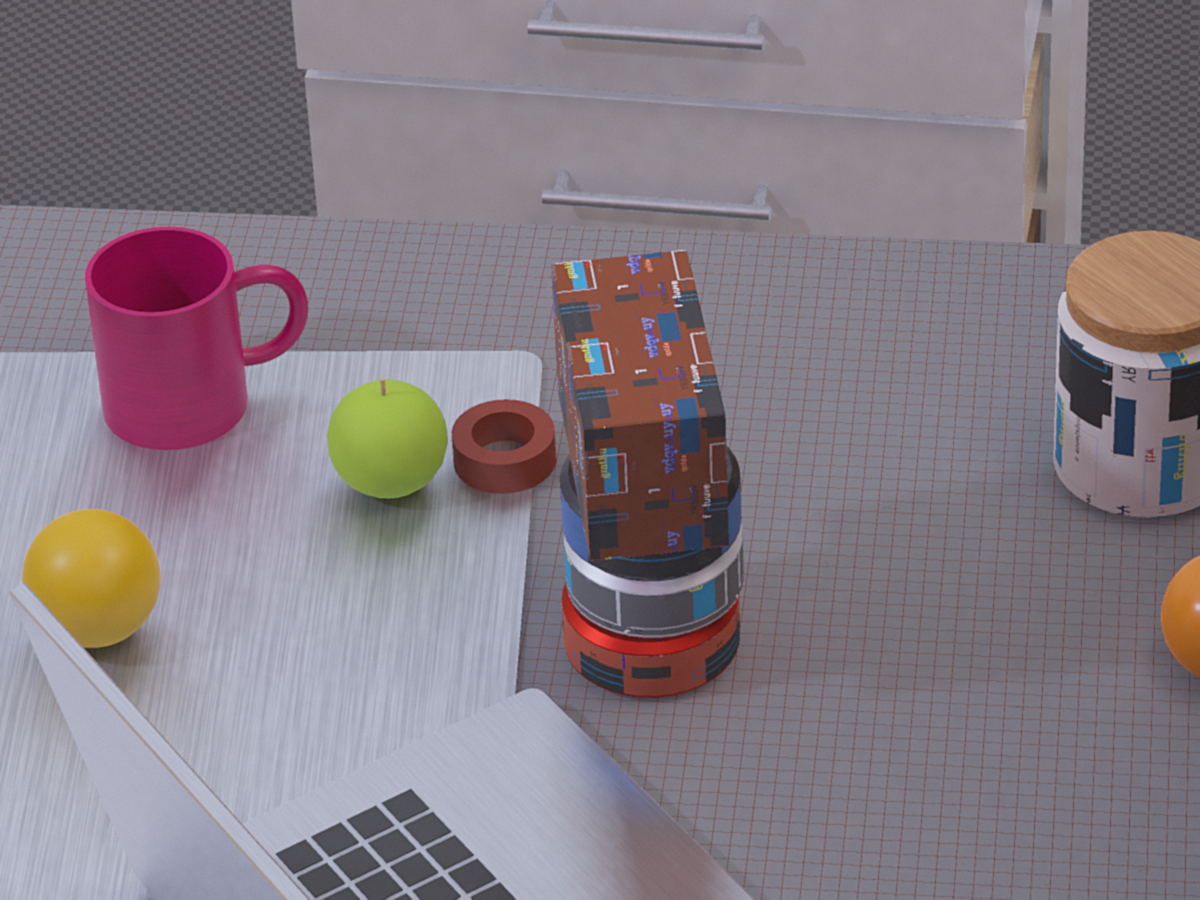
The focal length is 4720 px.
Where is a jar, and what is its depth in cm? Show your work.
Pixel: (1131, 375)
Edges: (1126, 233), (1126, 515)
Span in pixels = 515 - 233 = 282 px
Real span ~ 13.9 cm
Depth = focal length * real span / span in pixels = 4720 * 13.9 / 282 = 232.7 cm
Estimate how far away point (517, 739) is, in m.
2.21
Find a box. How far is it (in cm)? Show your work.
Pixel: (640, 405)
Edges: (625, 256), (658, 553)
Span in pixels = sqrt((658 - 625)**2 + (553 - 256)**2) = 299 px
Real span ~ 14.6 cm
Depth = focal length * real span / span in pixels = 4720 * 14.6 / 299 = 230.5 cm
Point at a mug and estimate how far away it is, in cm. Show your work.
Pixel: (177, 335)
Edges: (94, 348), (306, 319)
Span in pixels = sqrt((306 - 94)**2 + (348 - 319)**2) = 214 px
Real span ~ 11.2 cm
Depth = focal length * real span / span in pixels = 4720 * 11.2 / 214 = 247.0 cm
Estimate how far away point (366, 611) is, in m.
2.30
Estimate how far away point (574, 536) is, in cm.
221.0
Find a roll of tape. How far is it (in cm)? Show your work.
Pixel: (504, 464)
Edges: (452, 449), (555, 443)
Span in pixels = sqrt((555 - 452)**2 + (449 - 443)**2) = 103 px
Real span ~ 5.2 cm
Depth = focal length * real span / span in pixels = 4720 * 5.2 / 103 = 238.3 cm
